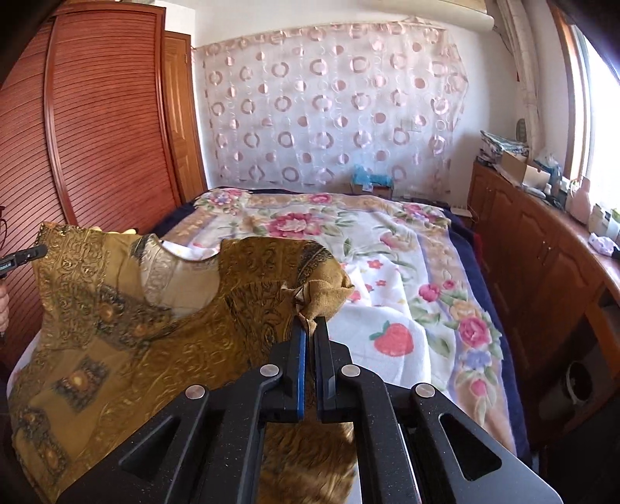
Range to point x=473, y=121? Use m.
1.34
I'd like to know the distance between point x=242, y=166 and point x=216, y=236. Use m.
1.40
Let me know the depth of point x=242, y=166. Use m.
2.04
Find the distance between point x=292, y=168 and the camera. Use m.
1.95
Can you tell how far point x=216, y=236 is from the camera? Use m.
0.91
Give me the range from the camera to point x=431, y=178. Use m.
1.71
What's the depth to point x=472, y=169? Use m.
1.56
